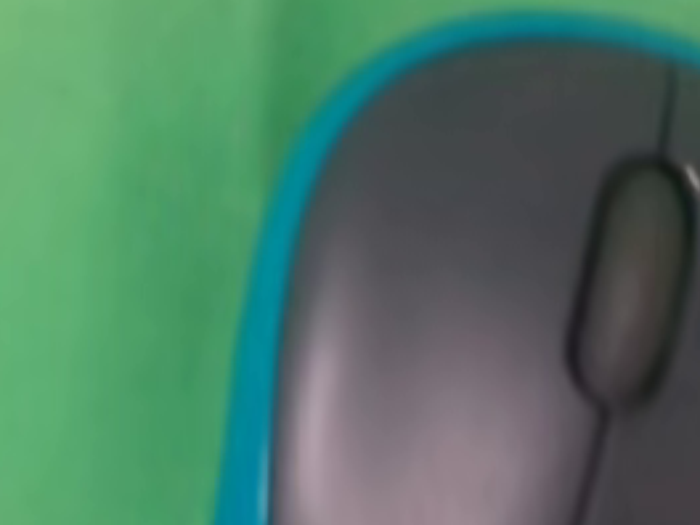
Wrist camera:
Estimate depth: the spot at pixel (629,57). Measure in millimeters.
147 millimeters.
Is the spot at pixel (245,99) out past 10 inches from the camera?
No.
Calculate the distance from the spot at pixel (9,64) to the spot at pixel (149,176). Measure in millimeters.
17 millimeters.
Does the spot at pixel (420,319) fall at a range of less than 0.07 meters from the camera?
No.
